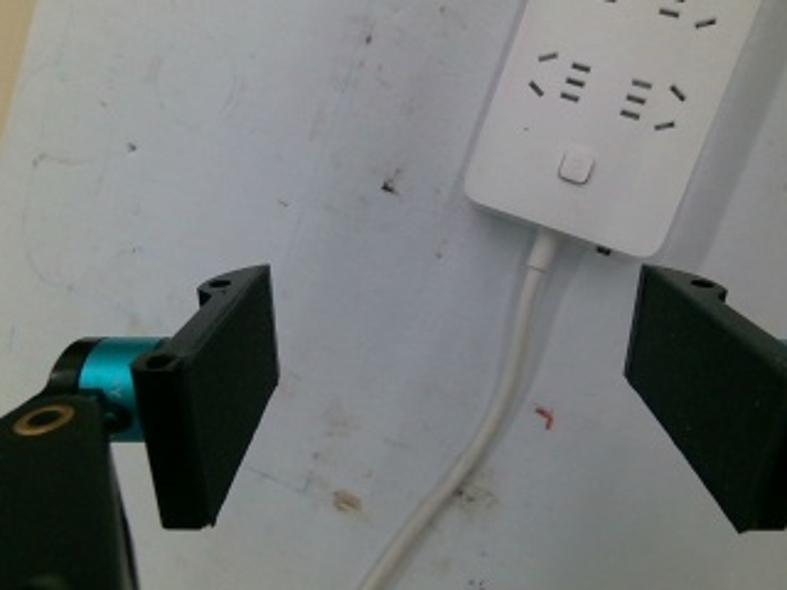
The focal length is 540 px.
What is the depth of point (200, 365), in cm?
7.8
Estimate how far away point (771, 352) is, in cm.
7.7
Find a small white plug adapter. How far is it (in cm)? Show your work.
Pixel: (620, 65)
Opposite edges: (505, 61), (706, 134)
Size in pixels = √((706 − 505)² + (134 − 61)²) = 214 px
True size ≈ 8.6 cm
Distance = focal length × true size ÷ size in pixels = 540 × 8.6 ÷ 214 = 21.7 cm
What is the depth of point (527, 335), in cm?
24.5
